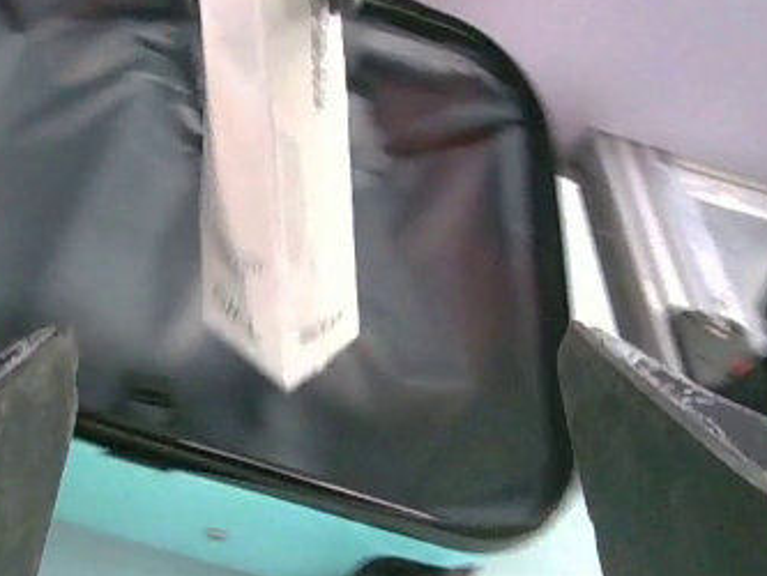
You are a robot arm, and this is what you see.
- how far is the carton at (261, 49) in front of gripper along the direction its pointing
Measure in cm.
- Around 4.8 centimetres.
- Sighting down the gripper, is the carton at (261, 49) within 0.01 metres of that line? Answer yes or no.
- No.
